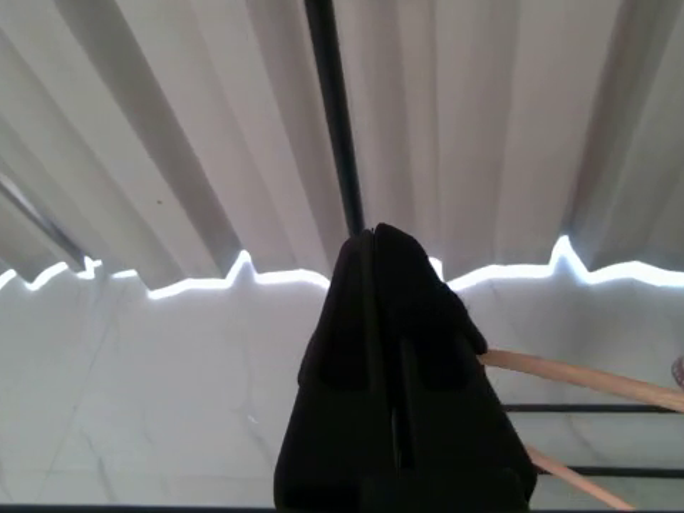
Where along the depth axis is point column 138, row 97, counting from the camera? 0.920 metres, roughly.
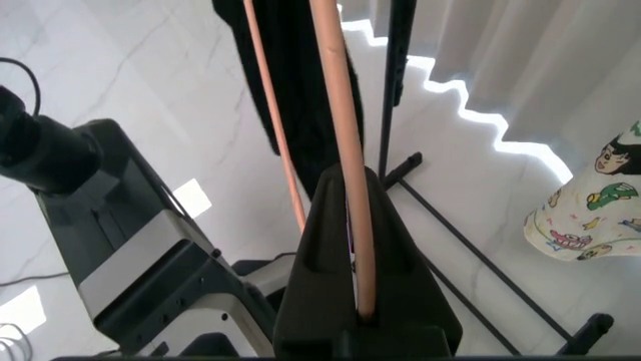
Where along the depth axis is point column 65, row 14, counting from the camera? 1.828 metres, roughly.
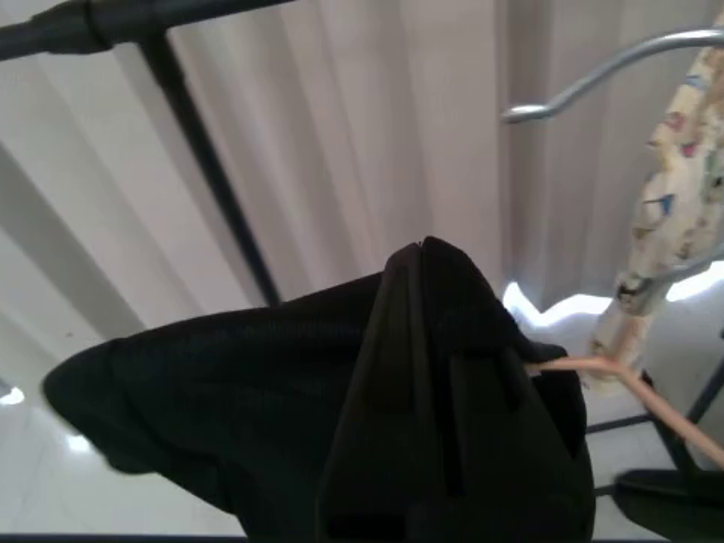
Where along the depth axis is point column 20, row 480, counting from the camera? 1.356 metres, roughly.
